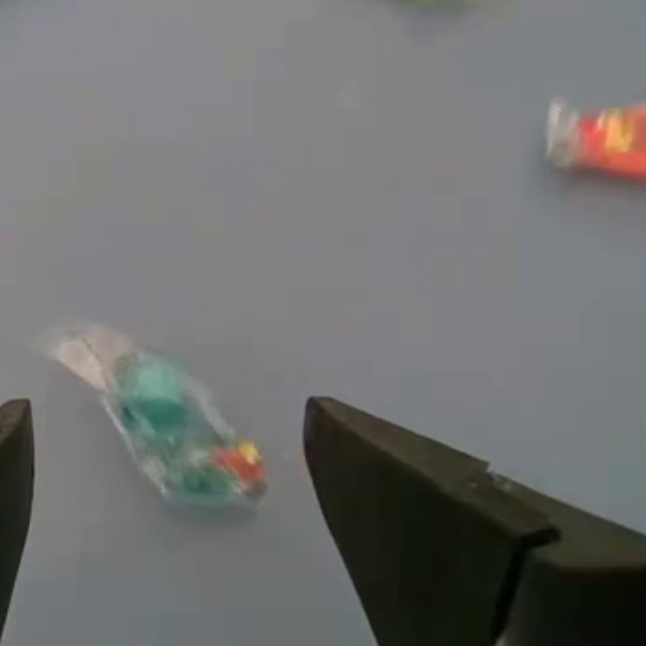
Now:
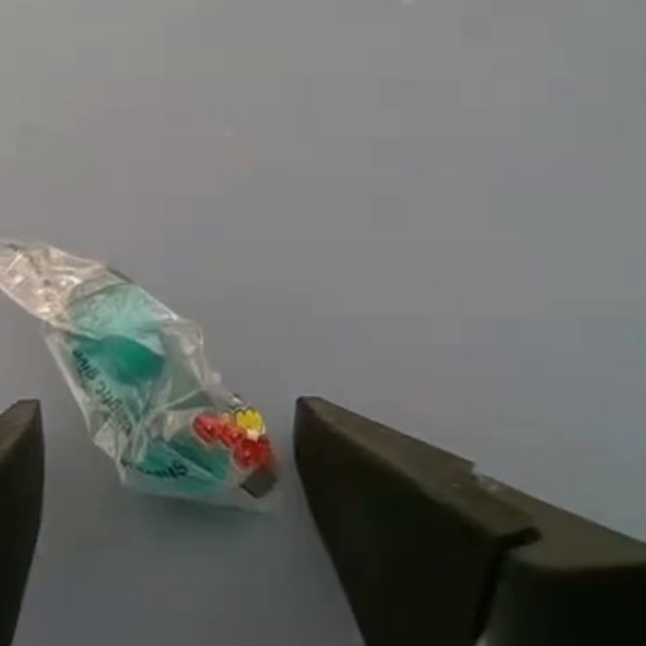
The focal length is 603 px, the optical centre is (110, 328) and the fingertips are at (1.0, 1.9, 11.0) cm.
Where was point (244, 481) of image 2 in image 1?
[247, 490]
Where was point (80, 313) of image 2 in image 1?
[124, 380]
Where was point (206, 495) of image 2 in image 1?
[219, 501]
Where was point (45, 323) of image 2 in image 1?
[103, 391]
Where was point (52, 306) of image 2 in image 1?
[106, 378]
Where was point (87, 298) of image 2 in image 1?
[128, 368]
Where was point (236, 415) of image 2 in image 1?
[238, 446]
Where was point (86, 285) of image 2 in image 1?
[125, 358]
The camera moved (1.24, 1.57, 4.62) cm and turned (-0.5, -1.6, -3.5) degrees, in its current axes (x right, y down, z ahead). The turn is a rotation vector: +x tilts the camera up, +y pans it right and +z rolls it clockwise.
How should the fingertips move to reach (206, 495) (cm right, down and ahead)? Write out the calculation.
In image 1: (219, 501)
Lens distortion: small
Without the rotation = (219, 501) rotated by (0.5, 1.6, 3.5) degrees = (226, 503)
Disparity in x = 226 − 206 = 20 px
Pixels from centre = 226 − 110 = 116 px
Depth = (focal length × move right − pixels from centre × move ahead) / disparity = (603 × 1.24 − 116 × 4.62) / 20 = (747.72 − 535.92) / 20 = 211.8 / 20 = 10.6 cm
Right of the camera = (x − centre x) × depth / focal length = (206 − 110) × 10.6 / 603 = 1.7 cm
Down from the camera = (y − centre y) × depth / focal length = (495 − 328) × 10.6 / 603 = 2.9 cm
From the fingertips = (right, down, depth) − fingertips = (1.7, 2.9, 10.6) − (1.0, 1.9, 11.0) = (0.7, 1.0, -0.4) cm
Between the fingers? yes
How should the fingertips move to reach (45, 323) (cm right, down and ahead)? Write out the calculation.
In image 1: (103, 391)
Lens distortion: small
Without the rotation = (103, 391) rotated by (0.5, 1.6, 3.5) degrees = (116, 386)
Disparity in x = 116 − 45 = 71 px
Pixels from centre = 116 − 110 = 6 px
Depth = (focal length × move right − pixels from centre × move ahead) / disparity = (603 × 1.24 − 6 × 4.62) / 71 = (747.72 − 27.72) / 71 = 720 / 71 = 10.1 cm
Right of the camera = (x − centre x) × depth / focal length = (45 − 110) × 10.1 / 603 = -1.1 cm
Down from the camera = (y − centre y) × depth / focal length = (323 − 328) × 10.1 / 603 = -0.1 cm
From the fingertips = (right, down, depth) − fingertips = (-1.1, -0.1, 10.1) − (1.0, 1.9, 11.0) = (-2.1, -2.0, -0.9) cm
Between the fingers? no
